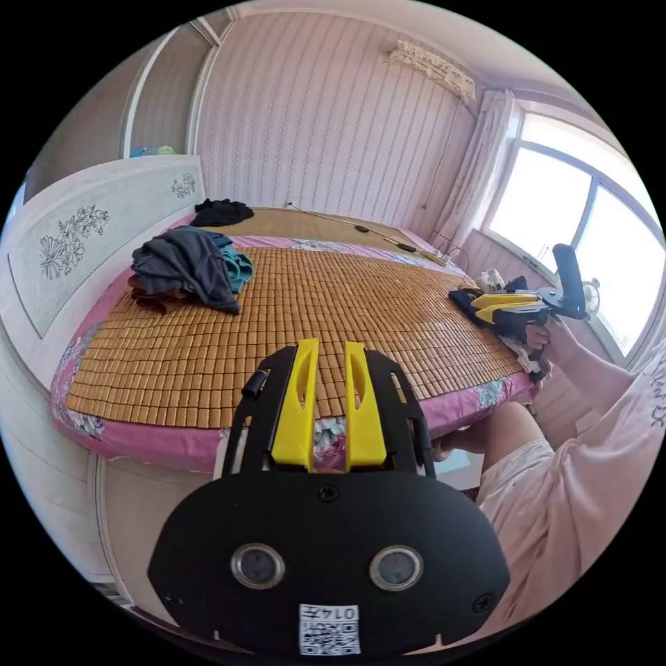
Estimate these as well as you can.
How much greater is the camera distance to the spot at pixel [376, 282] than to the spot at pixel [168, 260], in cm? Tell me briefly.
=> The spot at pixel [376, 282] sits 48.0 centimeters further back.
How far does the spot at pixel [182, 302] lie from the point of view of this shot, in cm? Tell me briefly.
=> Approximately 49.5 centimeters.
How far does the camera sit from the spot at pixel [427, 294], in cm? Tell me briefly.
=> Somewhere near 88.2 centimeters.
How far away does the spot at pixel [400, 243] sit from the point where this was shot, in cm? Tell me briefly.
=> Around 140.2 centimeters.
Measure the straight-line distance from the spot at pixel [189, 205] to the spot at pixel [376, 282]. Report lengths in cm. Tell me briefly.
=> I'd say 165.4 centimeters.
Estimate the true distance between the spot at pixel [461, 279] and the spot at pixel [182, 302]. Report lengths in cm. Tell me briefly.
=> 164.2 centimeters or so.
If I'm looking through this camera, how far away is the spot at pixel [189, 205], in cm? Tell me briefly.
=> Somewhere near 109.4 centimeters.
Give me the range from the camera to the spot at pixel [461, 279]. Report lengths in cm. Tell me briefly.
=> The camera is 124.4 centimeters from the spot at pixel [461, 279].
